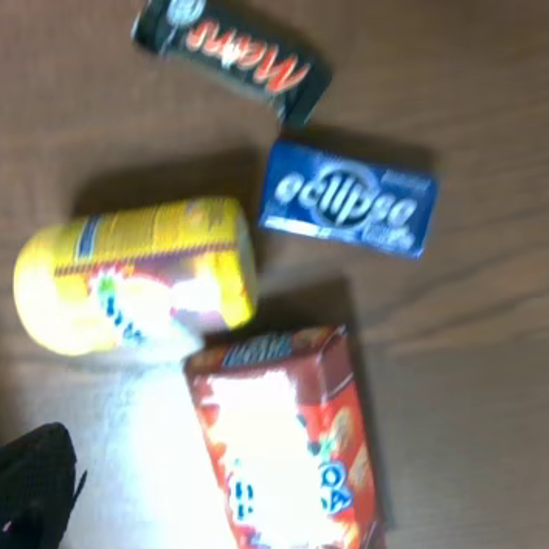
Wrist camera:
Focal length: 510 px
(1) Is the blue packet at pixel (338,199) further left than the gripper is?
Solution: No.
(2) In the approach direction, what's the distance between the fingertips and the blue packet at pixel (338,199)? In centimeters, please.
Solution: Around 15 centimeters.
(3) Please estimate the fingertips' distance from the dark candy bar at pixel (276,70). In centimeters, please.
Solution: Around 18 centimeters.
